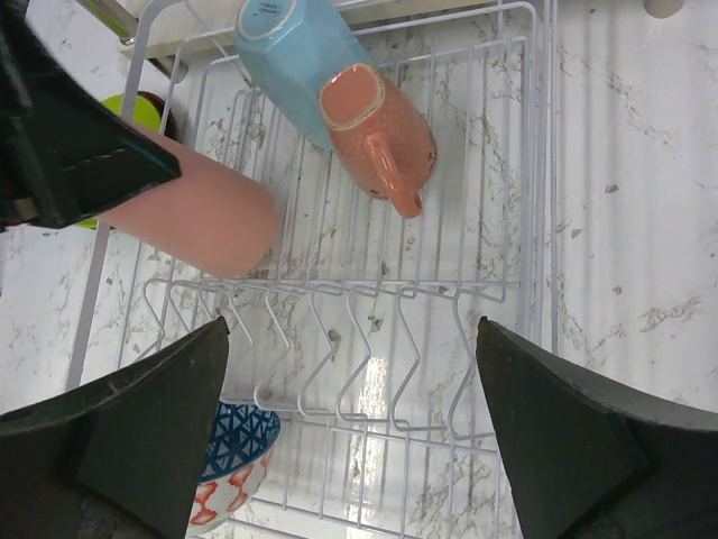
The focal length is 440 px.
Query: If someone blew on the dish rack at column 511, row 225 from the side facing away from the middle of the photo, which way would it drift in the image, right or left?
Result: left
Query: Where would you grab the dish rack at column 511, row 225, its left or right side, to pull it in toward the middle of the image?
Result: left
